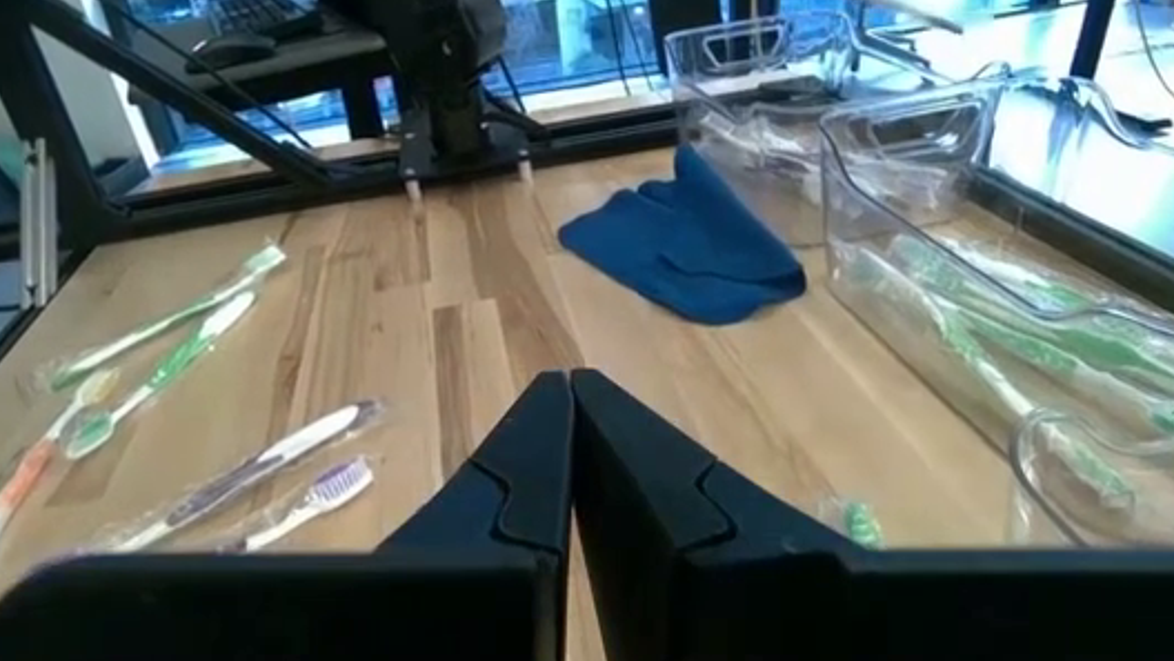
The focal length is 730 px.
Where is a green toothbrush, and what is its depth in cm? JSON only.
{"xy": [92, 430], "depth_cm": 42.0}
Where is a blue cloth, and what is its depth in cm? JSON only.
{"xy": [677, 239], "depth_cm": 53.4}
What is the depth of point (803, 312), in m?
0.44
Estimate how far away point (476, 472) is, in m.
0.07
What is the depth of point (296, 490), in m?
0.36
